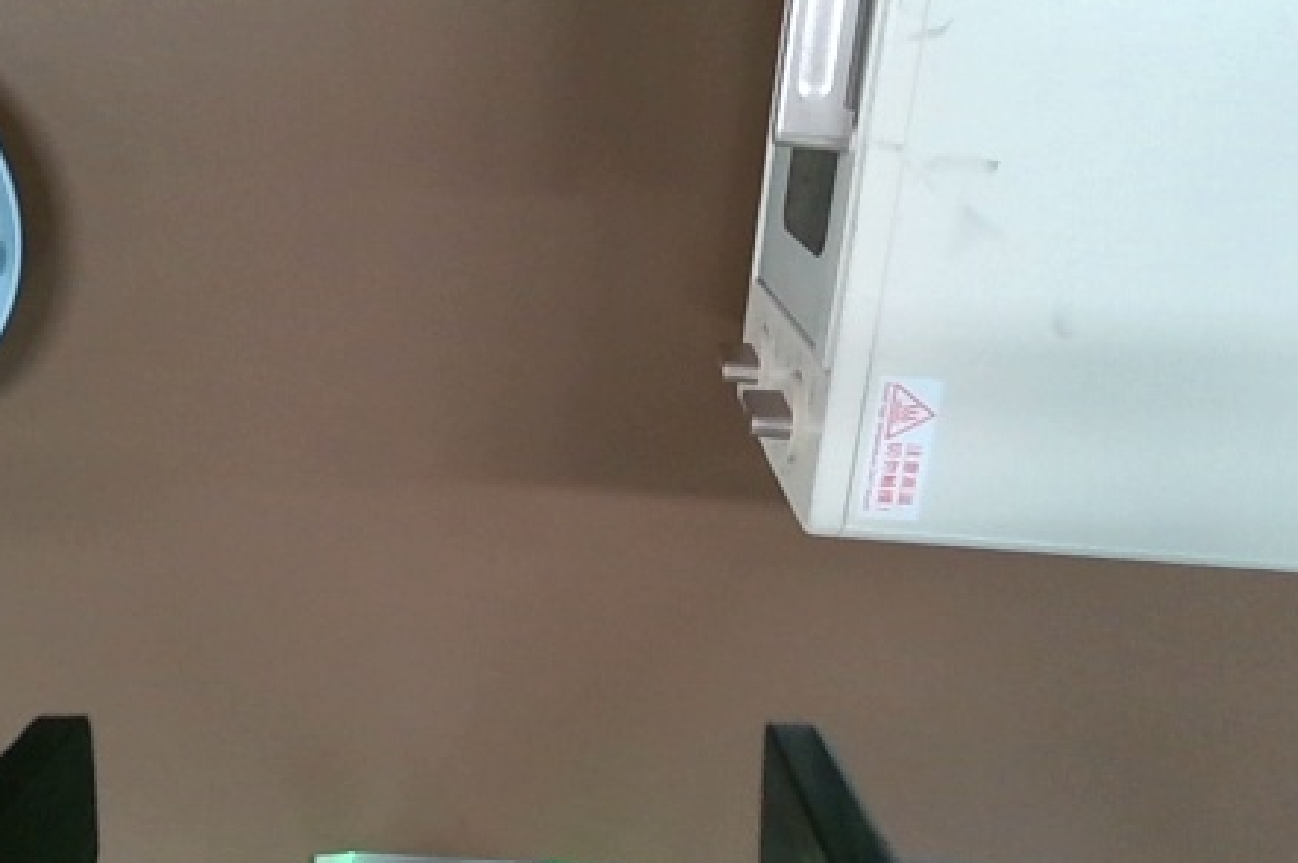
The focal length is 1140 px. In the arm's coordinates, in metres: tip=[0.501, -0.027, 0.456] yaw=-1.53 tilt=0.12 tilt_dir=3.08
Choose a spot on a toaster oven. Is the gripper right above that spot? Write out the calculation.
Toaster oven: pixel (1155, 98)
Going straight down, the gripper lands at: (516, 225)
Gap right in the picture ≈ 0.219 m
Gap up in the picture ≈ 0.071 m
Picture right, in the arm's axes = (cos(yaw), sin(yaw)) = (cos(-1.53), sin(-1.53)) = (0.041, -0.999)
Picture up, in the arm's axes = (-sin(yaw), cos(yaw)) = (0.999, 0.041)
Move = gap right × picture right + gap up × picture up = 0.219 × (0.041, -0.999) + 0.071 × (0.999, 0.041) = (0.080, -0.216) m
New position = tip + move = (0.501, -0.027) + (0.080, -0.216) = (0.581, -0.243) m
Distance to move = √(0.080² + (-0.216)²) = 0.230 m
Lined up (within 0.02 m)? 0.230 ≥ 0.02, so no
